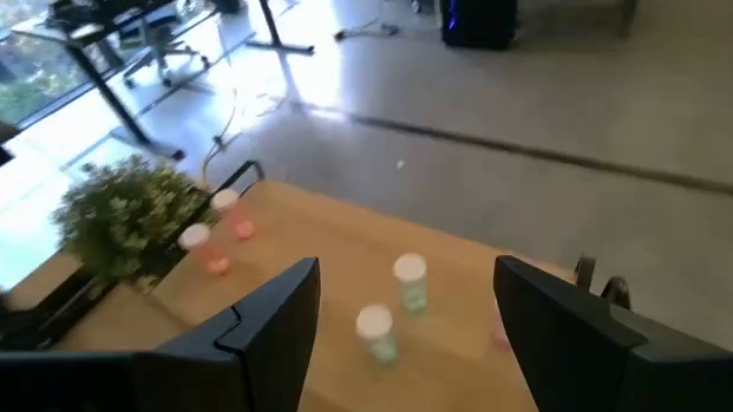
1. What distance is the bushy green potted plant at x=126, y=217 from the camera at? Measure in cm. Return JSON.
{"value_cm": 47}
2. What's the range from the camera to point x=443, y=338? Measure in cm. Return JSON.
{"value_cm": 33}
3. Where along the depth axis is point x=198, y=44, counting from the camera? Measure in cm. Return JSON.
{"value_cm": 338}
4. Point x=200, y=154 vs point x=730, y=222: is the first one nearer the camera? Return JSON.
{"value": false}
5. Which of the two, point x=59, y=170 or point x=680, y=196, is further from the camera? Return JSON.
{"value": "point x=59, y=170"}
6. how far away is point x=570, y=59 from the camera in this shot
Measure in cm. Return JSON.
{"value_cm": 231}
